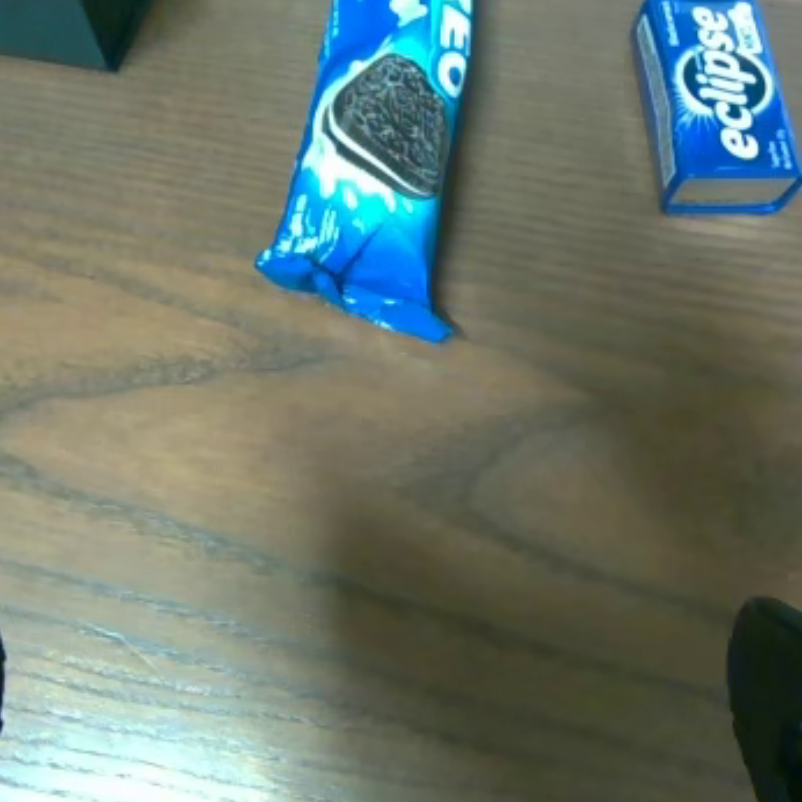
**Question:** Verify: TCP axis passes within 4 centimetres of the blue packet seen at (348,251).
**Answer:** yes

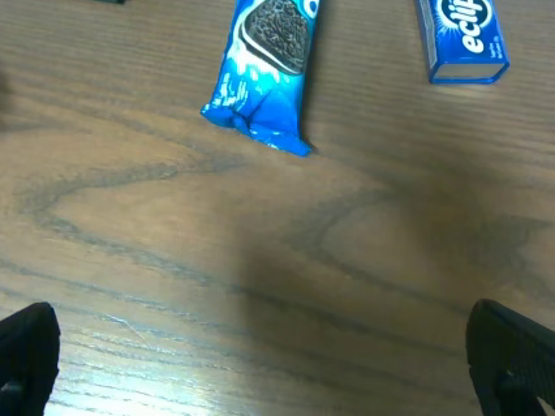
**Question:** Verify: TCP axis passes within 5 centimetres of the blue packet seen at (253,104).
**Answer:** yes

